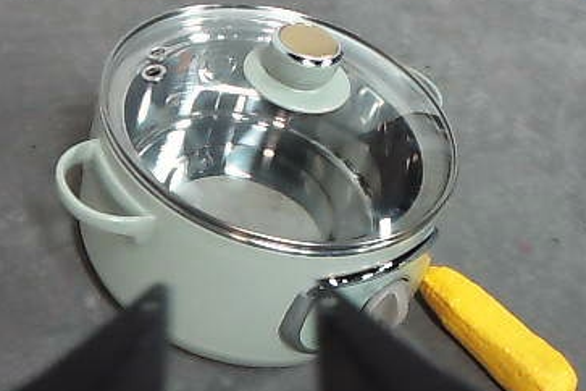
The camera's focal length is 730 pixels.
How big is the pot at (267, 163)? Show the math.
Actual size ≈ 22.4 cm
Opposite edges: (96, 108), (425, 267)
Size in pixels = sqrt((425 - 96)^2 + (267 - 108)^2) = 365 px
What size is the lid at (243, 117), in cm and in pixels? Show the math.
Actual size ≈ 23.6 cm
Opposite edges: (104, 71), (451, 187)
Size in pixels = sqrt((451 - 104)^2 + (187 - 71)^2) = 366 px
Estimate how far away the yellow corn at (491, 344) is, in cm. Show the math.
Actual size ≈ 4.1 cm
Opposite edges: (478, 359), (516, 318)
Size in pixels = sqrt((516 - 478)^2 + (359 - 318)^2) = 56 px
Depth = focal length * actual size / size in pixels = 730 * 4.1 / 56 = 53.4 cm
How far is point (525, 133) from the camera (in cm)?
76.2
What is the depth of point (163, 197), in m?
0.407
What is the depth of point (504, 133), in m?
0.755
